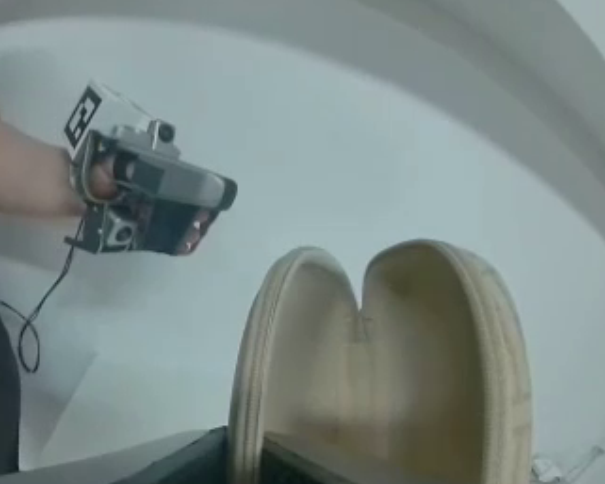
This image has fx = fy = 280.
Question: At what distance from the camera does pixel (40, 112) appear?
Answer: about 325 mm

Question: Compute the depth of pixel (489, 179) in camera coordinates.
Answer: about 535 mm

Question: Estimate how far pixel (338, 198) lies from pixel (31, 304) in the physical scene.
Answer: about 592 mm

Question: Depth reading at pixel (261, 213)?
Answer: about 464 mm

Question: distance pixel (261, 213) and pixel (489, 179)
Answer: about 442 mm

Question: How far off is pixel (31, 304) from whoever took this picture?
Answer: about 365 mm

